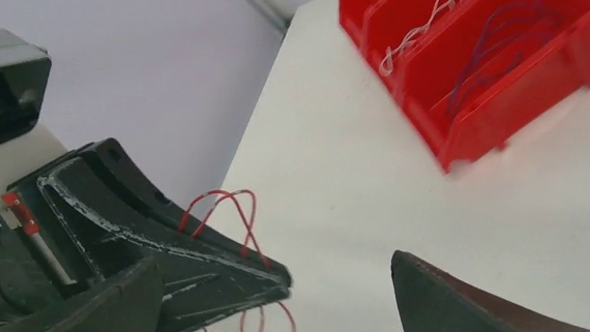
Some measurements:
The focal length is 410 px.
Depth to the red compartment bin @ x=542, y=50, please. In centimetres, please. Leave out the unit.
32.6

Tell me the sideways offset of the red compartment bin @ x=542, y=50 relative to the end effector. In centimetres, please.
right 21.5

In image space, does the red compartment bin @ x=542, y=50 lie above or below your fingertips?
above

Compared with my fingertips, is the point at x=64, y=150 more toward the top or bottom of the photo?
top

